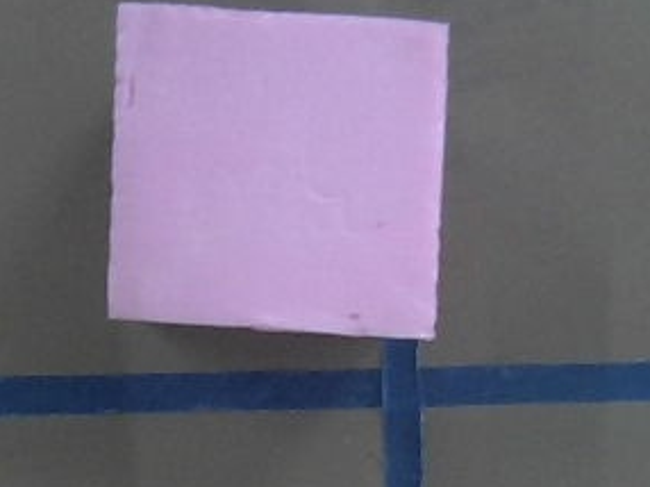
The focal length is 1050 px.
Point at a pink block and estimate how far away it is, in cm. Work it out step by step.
Location: (278, 135)
Edge pixels: (114, 163), (439, 178)
Size in the image = √((439 − 114)² + (178 − 163)²) = 325 px
True size ≈ 6.1 cm
Depth = focal length × true size ÷ size in the image = 1050 × 6.1 ÷ 325 = 19.7 cm
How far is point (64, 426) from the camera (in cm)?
25.7
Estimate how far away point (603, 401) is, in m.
0.261
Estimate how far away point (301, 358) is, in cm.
25.8
